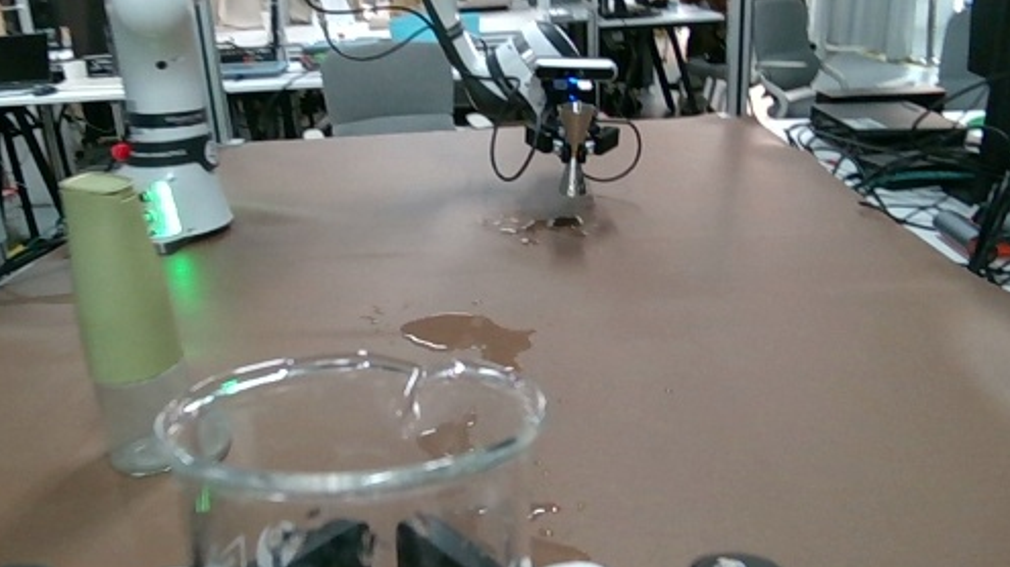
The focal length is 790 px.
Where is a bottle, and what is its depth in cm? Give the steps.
Location: (127, 319)
Opposite edges: (93, 171), (160, 472)
Span in the image = sqrt((160 - 93)^2 + (472 - 171)^2) = 308 px
Actual span ≈ 24.1 cm
Depth = focal length * actual span / span in the image = 790 * 24.1 / 308 = 61.8 cm
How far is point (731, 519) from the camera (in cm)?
53.3
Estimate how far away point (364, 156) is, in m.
1.62
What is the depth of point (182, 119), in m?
1.11
